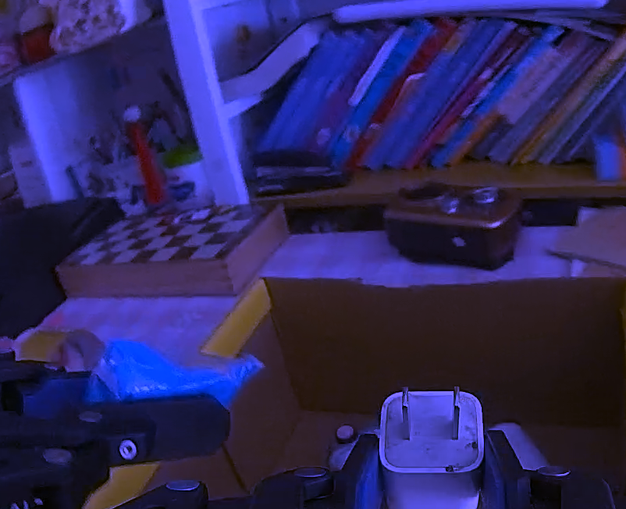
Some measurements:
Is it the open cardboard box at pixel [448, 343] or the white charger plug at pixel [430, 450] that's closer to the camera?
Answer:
the white charger plug
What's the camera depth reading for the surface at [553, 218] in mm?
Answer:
630 mm
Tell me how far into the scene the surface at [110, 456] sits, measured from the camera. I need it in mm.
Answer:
139 mm
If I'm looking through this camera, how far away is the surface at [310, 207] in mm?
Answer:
791 mm
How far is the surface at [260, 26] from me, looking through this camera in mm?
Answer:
879 mm
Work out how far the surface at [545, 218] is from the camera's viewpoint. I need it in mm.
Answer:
634 mm
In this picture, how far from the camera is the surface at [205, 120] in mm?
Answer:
720 mm
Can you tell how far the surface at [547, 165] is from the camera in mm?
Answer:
673 mm
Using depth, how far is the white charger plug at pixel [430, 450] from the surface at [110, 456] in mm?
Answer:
81 mm
